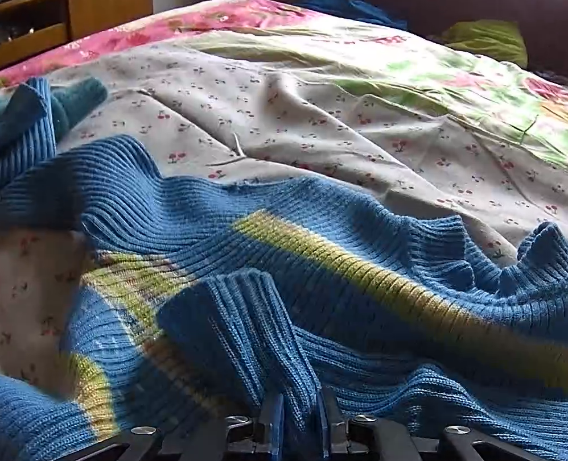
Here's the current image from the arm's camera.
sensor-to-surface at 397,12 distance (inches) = 71.8
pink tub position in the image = can't see any pink tub
